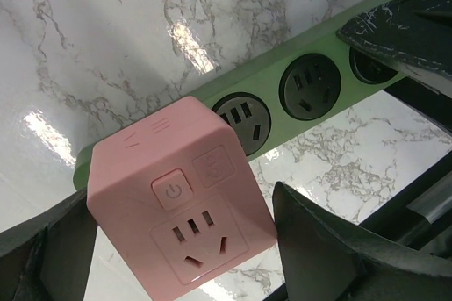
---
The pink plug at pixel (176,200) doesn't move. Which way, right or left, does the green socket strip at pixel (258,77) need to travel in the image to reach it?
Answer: left
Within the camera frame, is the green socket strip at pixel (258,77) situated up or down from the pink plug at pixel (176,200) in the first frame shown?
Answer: up
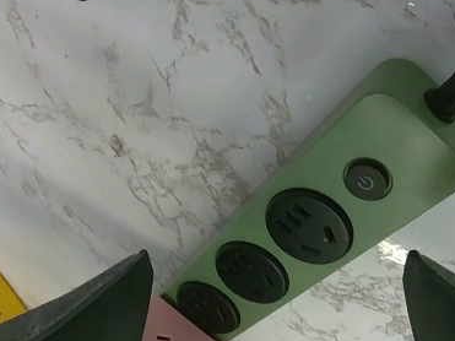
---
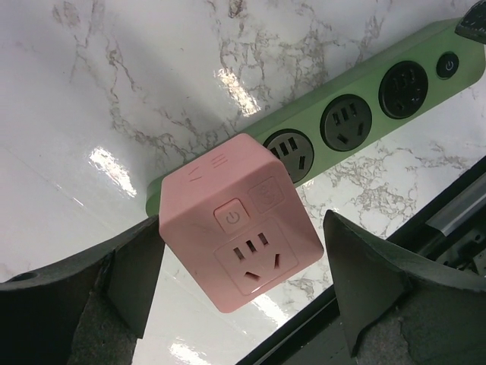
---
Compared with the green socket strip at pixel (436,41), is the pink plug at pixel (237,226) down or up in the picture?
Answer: down
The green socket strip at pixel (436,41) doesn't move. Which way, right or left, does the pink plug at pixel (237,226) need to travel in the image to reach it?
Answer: right
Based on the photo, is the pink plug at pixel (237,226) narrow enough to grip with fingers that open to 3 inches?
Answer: yes
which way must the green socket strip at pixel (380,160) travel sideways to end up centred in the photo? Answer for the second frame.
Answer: left
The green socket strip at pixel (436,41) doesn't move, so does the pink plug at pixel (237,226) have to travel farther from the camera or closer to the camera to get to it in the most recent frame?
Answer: farther
